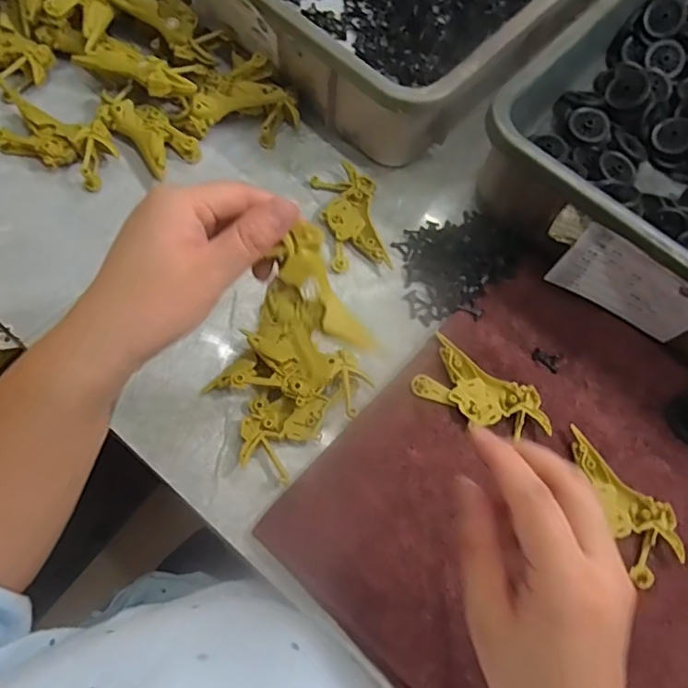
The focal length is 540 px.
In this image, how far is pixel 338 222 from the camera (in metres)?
0.451

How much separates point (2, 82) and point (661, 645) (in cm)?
67.5

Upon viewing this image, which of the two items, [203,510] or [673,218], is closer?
[203,510]

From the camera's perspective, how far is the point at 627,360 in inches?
17.09

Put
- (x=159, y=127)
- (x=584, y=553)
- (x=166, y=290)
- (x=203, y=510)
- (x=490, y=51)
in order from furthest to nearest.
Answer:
(x=159, y=127), (x=490, y=51), (x=203, y=510), (x=166, y=290), (x=584, y=553)

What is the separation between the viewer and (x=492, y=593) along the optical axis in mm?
223

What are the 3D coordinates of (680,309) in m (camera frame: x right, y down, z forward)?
(0.244, -0.025, 0.395)

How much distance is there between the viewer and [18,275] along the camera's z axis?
1.428 ft

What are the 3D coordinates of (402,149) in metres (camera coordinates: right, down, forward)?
(0.052, -0.171, 0.479)

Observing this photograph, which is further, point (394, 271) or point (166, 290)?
point (394, 271)

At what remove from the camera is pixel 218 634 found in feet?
0.841

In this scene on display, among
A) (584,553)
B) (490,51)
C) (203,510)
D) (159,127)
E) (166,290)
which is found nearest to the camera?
(584,553)

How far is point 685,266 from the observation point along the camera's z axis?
14.09 inches

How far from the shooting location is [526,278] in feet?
1.475

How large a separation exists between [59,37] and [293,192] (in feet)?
0.866

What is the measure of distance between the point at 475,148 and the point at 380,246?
0.503 feet

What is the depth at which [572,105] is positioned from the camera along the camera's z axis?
50.9cm

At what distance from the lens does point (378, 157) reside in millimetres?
491

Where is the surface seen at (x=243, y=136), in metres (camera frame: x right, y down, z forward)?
(-0.092, -0.190, 0.497)

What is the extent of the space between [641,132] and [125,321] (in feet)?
1.616

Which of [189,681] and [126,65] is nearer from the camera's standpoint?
[189,681]

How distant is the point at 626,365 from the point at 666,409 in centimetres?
4.3

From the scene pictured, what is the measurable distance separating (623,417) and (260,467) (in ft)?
0.907
